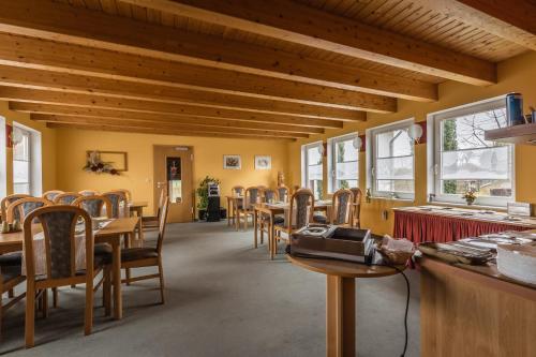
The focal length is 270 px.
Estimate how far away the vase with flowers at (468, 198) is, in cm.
333.8
